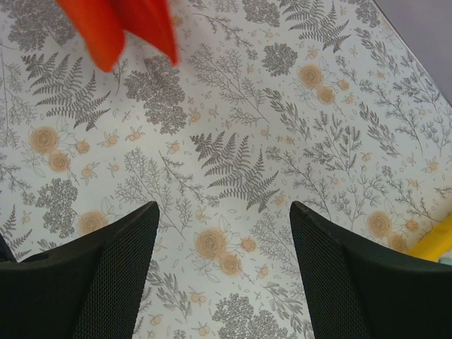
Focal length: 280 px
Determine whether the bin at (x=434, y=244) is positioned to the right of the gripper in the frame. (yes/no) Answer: yes
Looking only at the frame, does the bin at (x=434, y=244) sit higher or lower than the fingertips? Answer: lower
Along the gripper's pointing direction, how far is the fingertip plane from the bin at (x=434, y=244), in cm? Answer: 9.2 cm
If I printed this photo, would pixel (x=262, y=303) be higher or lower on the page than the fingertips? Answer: lower
